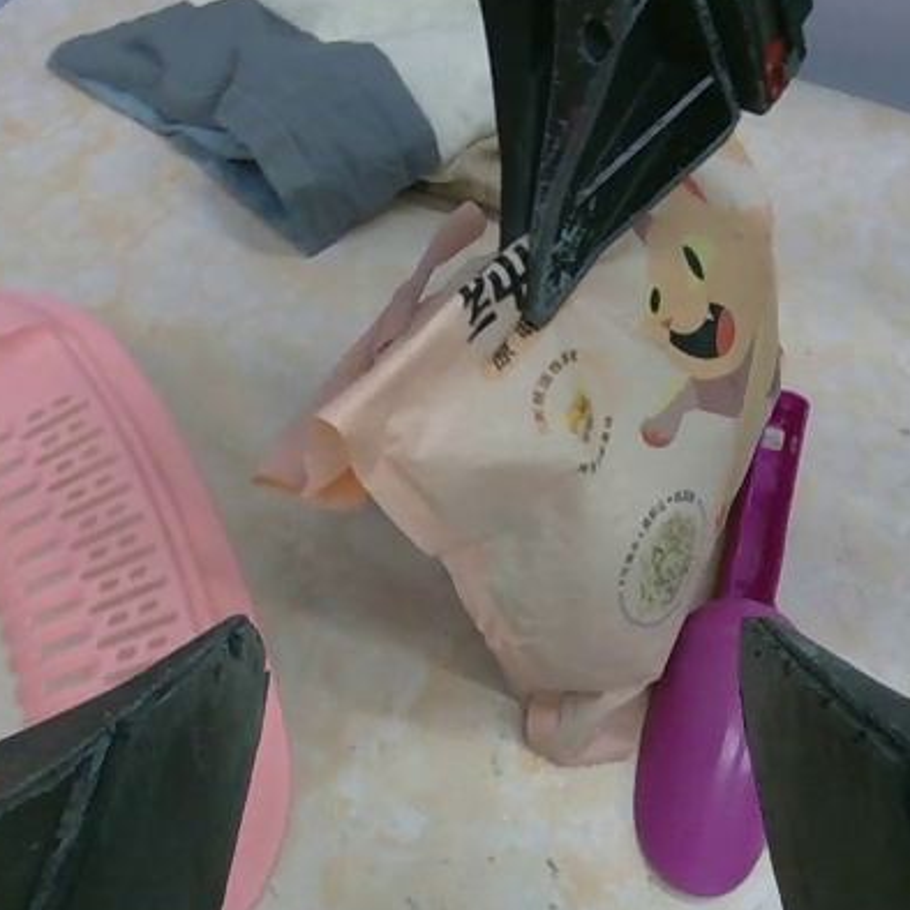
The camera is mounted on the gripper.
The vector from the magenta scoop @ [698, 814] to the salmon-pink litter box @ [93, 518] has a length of 9.4 in.
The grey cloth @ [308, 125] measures 3.7 in across.
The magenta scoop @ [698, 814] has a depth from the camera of 13.2 in.
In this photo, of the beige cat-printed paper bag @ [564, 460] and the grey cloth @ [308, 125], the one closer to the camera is the beige cat-printed paper bag.
